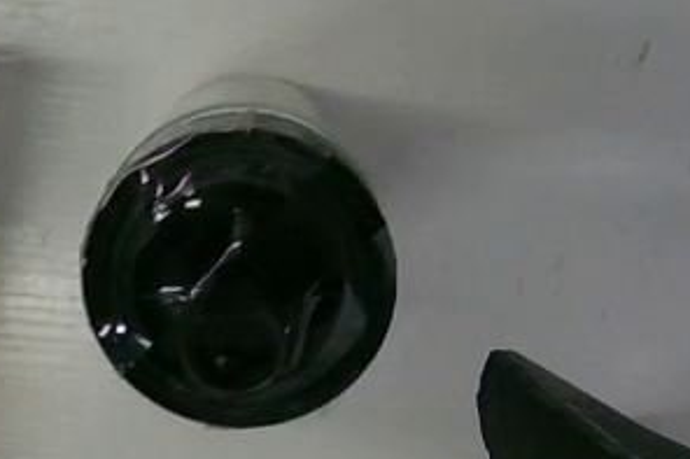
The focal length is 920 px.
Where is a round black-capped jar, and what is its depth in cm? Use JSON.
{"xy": [238, 269], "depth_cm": 16.8}
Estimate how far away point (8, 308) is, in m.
0.30
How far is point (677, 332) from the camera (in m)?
0.29
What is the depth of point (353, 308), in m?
0.17
